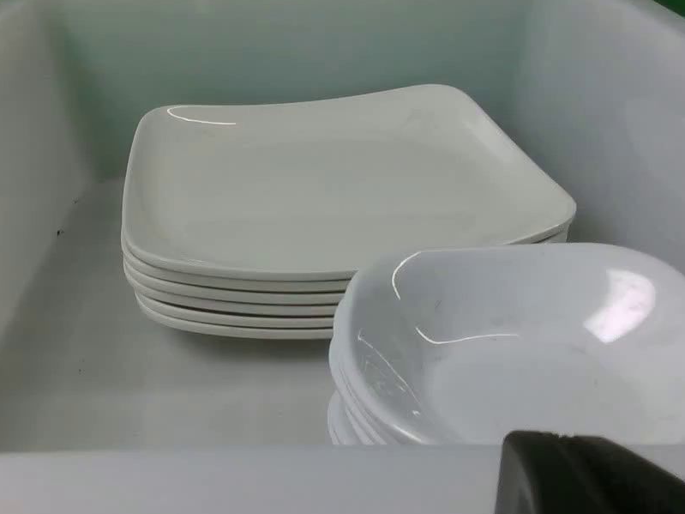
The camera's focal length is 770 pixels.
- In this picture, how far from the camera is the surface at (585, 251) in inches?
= 11.3
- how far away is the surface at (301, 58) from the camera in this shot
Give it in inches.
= 22.3
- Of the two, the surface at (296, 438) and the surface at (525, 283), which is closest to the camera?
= surface at (525, 283)
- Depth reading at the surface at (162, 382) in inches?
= 14.9
